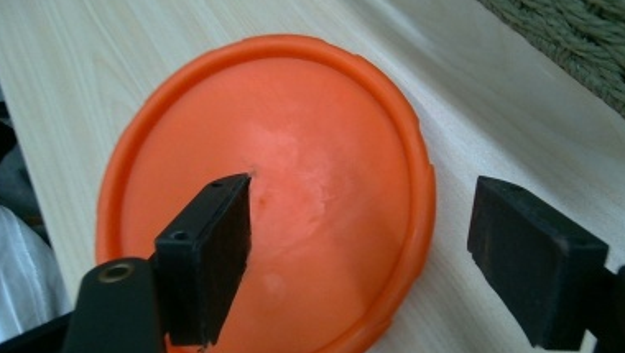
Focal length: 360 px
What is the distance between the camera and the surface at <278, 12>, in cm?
The distance between the lens and the surface at <278, 12> is 19.7 centimetres.

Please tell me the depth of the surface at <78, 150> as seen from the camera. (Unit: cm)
Looking through the camera, the surface at <78, 150> is about 21.5 centimetres away.

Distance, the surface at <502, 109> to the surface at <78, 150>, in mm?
distance from the surface at <502, 109> to the surface at <78, 150> is roughly 229 millimetres

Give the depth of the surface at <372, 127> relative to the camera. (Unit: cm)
The distance from the camera to the surface at <372, 127> is 14.7 centimetres.

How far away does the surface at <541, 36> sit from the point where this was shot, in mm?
The distance from the camera to the surface at <541, 36> is 141 millimetres.

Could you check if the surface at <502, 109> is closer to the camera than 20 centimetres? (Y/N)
Y

